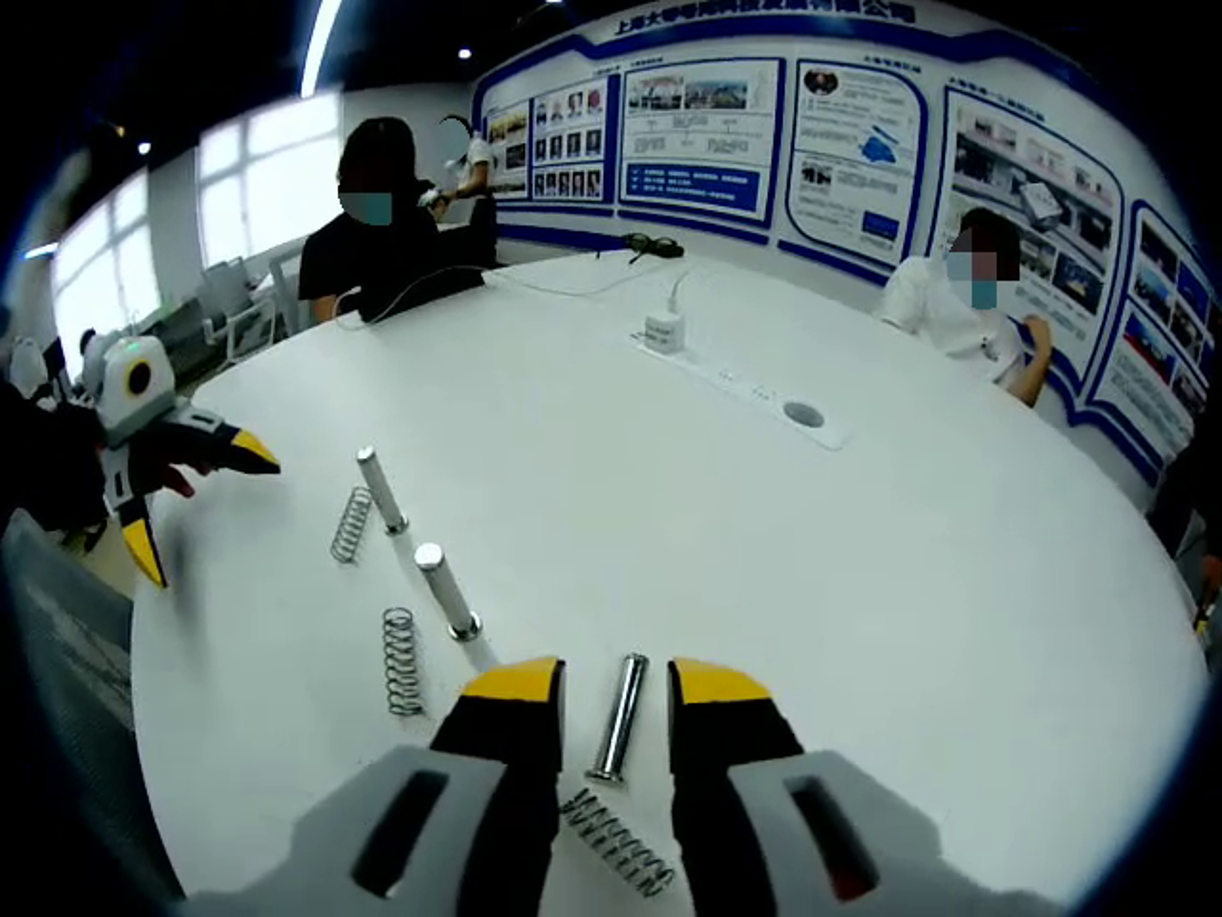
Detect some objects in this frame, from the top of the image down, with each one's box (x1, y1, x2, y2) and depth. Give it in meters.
1. black laptop: [351, 227, 487, 323]; 0.595 m
2. white power adapter: [643, 271, 691, 355]; 0.391 m
3. white power strip: [630, 332, 850, 451]; 0.335 m
4. metal pin: [357, 445, 409, 535]; 0.211 m
5. metal spring: [330, 485, 372, 564]; 0.211 m
6. metal pin: [414, 543, 483, 642]; 0.164 m
7. metal spring: [382, 608, 424, 716]; 0.143 m
8. metal pin: [586, 653, 649, 783]; 0.131 m

